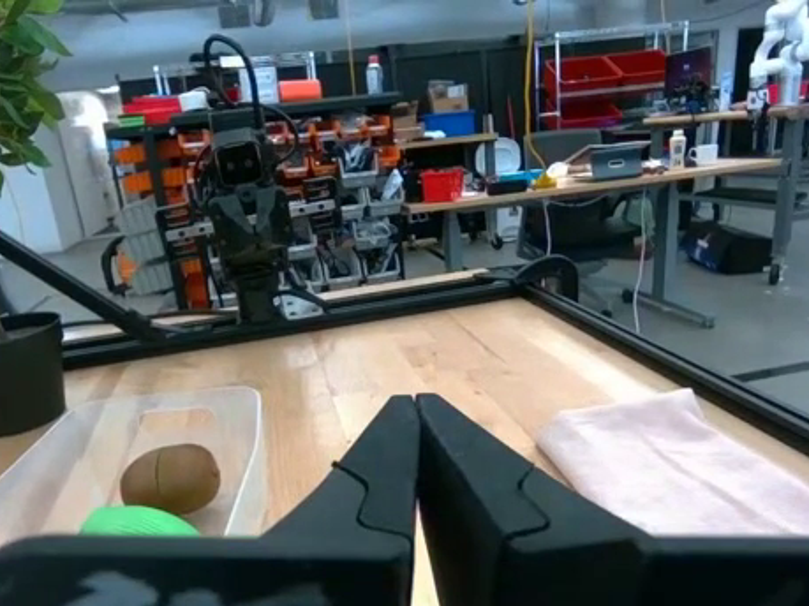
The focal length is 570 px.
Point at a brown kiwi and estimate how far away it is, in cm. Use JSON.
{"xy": [171, 478], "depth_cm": 37.2}
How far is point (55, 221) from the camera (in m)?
4.700
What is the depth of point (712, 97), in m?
3.495
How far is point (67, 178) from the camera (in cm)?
472.9
